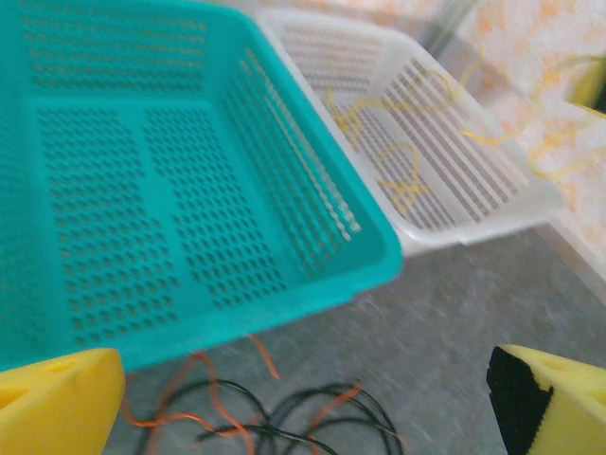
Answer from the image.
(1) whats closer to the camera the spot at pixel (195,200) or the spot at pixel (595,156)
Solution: the spot at pixel (195,200)
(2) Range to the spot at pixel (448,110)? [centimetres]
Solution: 50.4 cm
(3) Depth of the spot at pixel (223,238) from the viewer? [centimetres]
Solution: 34.7 cm
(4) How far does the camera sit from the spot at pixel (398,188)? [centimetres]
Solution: 48.2 cm
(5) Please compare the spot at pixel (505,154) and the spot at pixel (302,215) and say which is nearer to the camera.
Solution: the spot at pixel (302,215)
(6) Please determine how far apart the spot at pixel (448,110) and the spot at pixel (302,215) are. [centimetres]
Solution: 29.9 cm
